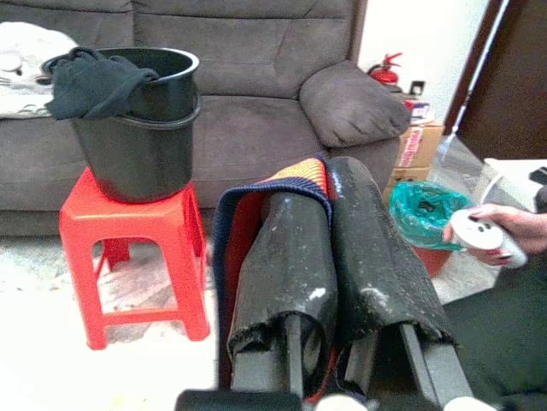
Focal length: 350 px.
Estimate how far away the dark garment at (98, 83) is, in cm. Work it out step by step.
Actual span ~ 15.1 cm
Edges: (54, 83), (143, 83)
Apparent span = 143 - 54 = 89 px
Distance from the camera = focal length * actual span / apparent span = 350 * 15.1 / 89 = 59.4 cm
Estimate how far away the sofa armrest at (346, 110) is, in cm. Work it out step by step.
Actual span ~ 26.2 cm
Edges: (315, 127), (385, 89)
Apparent span = sqrt((385 - 315)**2 + (127 - 89)**2) = 80 px
Distance from the camera = focal length * actual span / apparent span = 350 * 26.2 / 80 = 114.6 cm
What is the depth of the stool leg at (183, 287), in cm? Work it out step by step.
Actual span ~ 6.9 cm
Edges: (173, 291), (200, 283)
Apparent span = sqrt((200 - 173)**2 + (291 - 283)**2) = 28 px
Distance from the camera = focal length * actual span / apparent span = 350 * 6.9 / 28 = 86.2 cm
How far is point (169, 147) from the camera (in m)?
0.72
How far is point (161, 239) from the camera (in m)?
0.79
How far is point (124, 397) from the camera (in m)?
0.86
